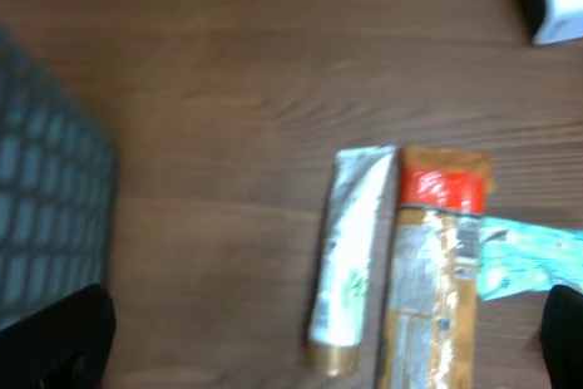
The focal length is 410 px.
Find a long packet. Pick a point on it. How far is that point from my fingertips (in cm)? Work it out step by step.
Where the fingertips would meet: pixel (318, 309), depth: about 9.5 cm
Long packet: pixel (430, 314), depth: about 37.0 cm
Ahead = object depth - fingertip depth = 37.0 - 9.5 = 27.5 cm
Right of the fingertips: about 9.9 cm
Down from the fingertips: about 10.2 cm
Total distance = sqrt(ahead^2 + right^2 + down^2) = sqrt(27.5^2 + 9.9^2 + 10.2^2) = 31.0 cm
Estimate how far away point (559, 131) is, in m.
0.454
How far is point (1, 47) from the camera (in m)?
0.245
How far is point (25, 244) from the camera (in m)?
0.270
